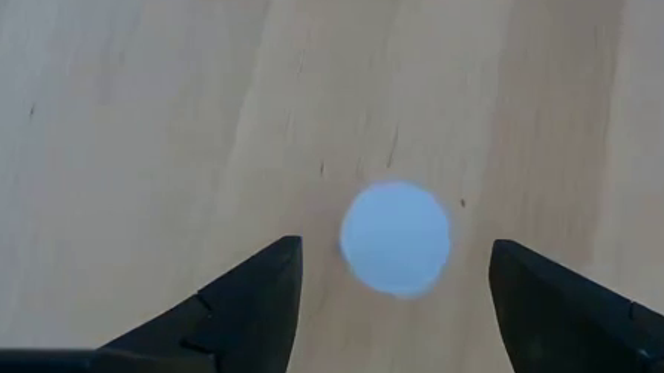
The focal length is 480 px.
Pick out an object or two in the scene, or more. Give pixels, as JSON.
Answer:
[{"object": "round cap", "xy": [395, 237]}]

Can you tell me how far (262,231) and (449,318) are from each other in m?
0.074

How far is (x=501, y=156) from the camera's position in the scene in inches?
7.08

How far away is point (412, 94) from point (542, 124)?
53 millimetres

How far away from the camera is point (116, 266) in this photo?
0.169m

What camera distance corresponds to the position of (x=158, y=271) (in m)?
0.169

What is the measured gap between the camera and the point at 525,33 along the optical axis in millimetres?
187

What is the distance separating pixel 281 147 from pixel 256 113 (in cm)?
1.6

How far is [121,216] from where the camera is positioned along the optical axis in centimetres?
17.1

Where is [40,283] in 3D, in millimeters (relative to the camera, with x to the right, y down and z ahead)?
(-99, 33, 167)

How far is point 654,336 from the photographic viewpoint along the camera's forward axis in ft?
0.199

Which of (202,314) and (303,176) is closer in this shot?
(202,314)

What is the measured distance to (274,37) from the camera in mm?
183

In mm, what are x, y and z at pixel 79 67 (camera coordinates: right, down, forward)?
(-92, -43, 178)

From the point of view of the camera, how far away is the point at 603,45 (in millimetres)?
188

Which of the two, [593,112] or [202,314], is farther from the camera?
[593,112]

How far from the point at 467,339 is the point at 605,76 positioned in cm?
11.8
